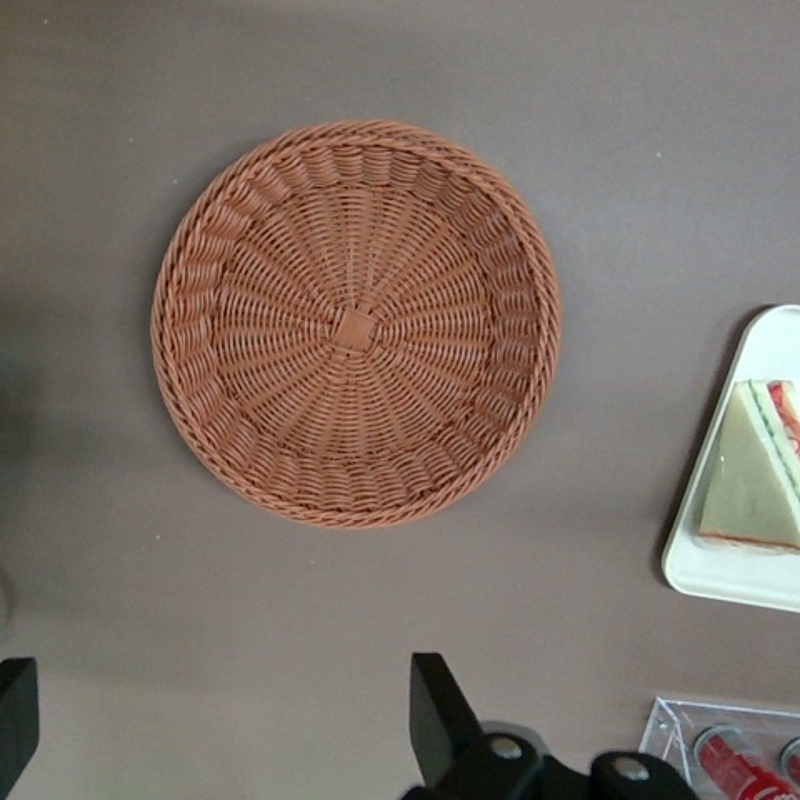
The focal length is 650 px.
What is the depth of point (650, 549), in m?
0.58
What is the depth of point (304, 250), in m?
0.49
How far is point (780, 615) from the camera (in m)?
0.61
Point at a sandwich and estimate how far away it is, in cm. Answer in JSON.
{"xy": [772, 499], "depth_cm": 49.7}
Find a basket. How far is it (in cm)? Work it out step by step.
Pixel: (357, 300)
Edge pixels: (152, 325), (559, 325)
Apparent size = 559 - 152 = 407 px
Real size: about 29.4 cm
Distance from the camera = focal length * real size / apparent size = 650 * 29.4 / 407 = 47.0 cm
